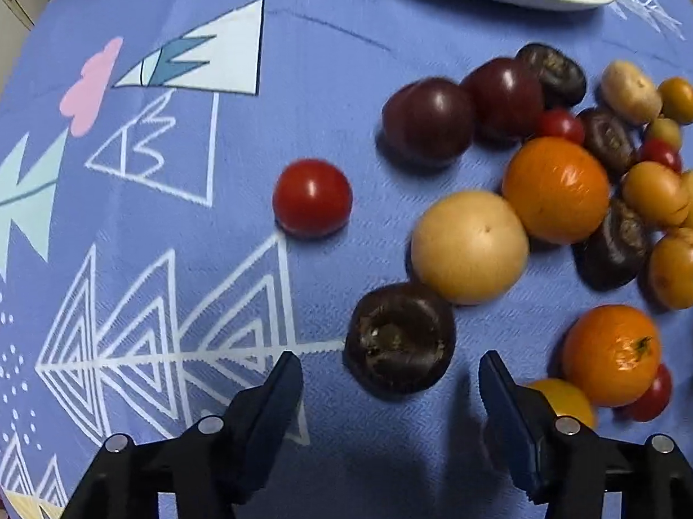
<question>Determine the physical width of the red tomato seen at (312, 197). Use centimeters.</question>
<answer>3.0 centimeters</answer>
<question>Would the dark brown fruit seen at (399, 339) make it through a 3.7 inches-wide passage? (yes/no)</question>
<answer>Yes</answer>
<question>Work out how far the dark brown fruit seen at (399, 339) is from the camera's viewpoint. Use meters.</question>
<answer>0.117 meters</answer>
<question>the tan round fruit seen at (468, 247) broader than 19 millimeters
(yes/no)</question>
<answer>Yes</answer>
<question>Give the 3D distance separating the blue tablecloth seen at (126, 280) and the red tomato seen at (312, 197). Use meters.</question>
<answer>0.101 meters</answer>
